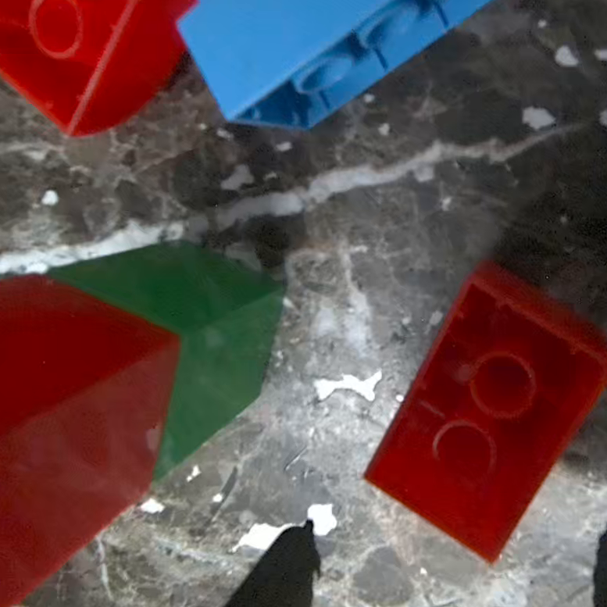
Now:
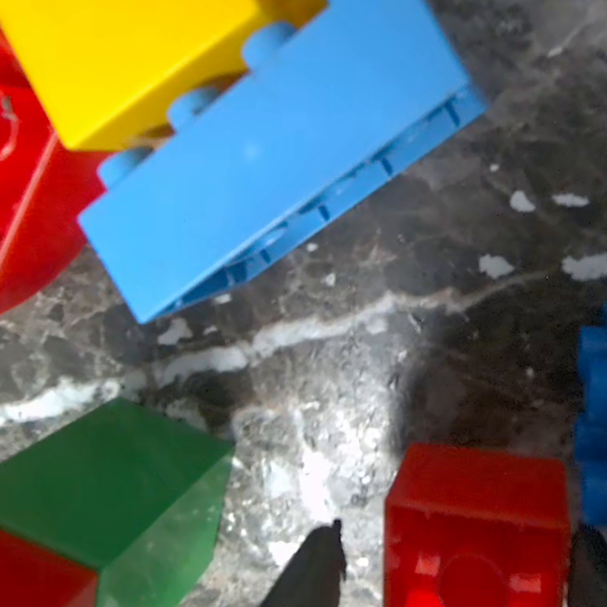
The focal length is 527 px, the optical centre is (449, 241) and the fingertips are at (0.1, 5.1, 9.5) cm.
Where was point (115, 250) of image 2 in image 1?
[208, 49]
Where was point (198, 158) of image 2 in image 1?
out of view
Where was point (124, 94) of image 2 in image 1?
out of view
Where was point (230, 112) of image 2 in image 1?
out of view
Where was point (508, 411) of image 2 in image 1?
[541, 256]
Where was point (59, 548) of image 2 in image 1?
[143, 315]
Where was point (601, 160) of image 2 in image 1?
out of view
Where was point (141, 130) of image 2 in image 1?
out of view
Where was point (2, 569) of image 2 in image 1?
[99, 322]
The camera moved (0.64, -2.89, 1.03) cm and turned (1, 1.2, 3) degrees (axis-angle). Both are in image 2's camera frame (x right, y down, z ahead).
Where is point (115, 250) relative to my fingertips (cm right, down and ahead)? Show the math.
Match in image 1: (208, 49)
Lens distortion: small, but non-square pixels can throw off triangulation
Depth by eye ≈ 8.3 cm
Right of the camera = (x − centre x) × depth ÷ focal length = (115 − 449) × 8.3 ÷ 527 = -5.3 cm
Down from the camera = (y − centre y) × depth ÷ focal length = (250 − 241) × 8.3 ÷ 527 = 0.1 cm
From the fingertips = (right, down, depth) − fingertips = (-5.3, 0.1, 8.3) − (0.1, 5.1, 9.5) = (-5.4, -5.0, -1.2) cm
If I closed now, would that point be between the fingertips? no
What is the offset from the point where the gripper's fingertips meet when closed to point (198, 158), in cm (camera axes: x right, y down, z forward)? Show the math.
Match in image 1: out of view, so can't triangulate
Depth by eye ≈ 7.9 cm
Right of the camera = (x − centre x) × depth ÷ focal length = (198 − 449) × 7.9 ÷ 527 = -3.8 cm
Down from the camera = (y − centre y) × depth ÷ focal length = (158 − 241) × 7.9 ÷ 527 = -1.2 cm
From the fingertips = (right, down, depth) − fingertips = (-3.8, -1.2, 7.9) − (0.1, 5.1, 9.5) = (-3.9, -6.3, -1.6) cm
If I closed now, would that point be between the fingertips? no
